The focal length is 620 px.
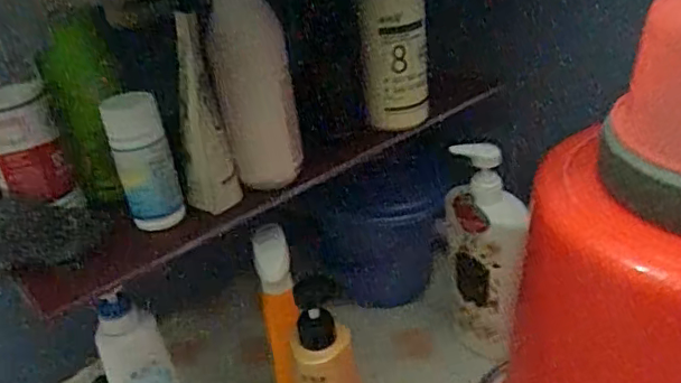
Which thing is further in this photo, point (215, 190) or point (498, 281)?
point (498, 281)

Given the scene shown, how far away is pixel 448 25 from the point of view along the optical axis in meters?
0.63

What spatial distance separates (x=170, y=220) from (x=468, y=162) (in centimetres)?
35.1

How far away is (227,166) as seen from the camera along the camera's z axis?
0.59 m

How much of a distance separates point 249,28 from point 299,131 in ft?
0.62

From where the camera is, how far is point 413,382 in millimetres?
792

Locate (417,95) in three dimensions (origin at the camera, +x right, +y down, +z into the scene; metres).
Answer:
(0.085, -0.106, 0.688)

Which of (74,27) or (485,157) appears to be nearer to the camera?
(74,27)

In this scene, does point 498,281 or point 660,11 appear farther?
point 498,281

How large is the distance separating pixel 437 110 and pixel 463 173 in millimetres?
86

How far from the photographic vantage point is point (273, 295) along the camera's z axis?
0.64 m

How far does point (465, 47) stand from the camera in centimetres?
65.5

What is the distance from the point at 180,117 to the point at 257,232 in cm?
12.8

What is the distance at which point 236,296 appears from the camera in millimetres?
648

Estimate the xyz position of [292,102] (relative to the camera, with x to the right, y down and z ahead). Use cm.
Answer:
(-5.2, -9.6, 67.5)

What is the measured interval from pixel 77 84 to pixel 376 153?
0.33 metres

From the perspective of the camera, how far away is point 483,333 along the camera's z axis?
2.604ft

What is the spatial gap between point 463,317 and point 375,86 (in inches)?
13.24

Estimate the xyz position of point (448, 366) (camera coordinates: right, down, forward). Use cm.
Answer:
(13.9, 22.5, 80.1)

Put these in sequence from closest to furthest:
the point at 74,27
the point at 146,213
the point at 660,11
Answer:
the point at 660,11, the point at 74,27, the point at 146,213

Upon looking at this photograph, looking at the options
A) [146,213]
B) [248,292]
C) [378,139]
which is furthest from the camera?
[378,139]

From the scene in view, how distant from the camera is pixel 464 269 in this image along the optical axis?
2.540 ft

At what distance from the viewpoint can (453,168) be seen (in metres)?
0.74
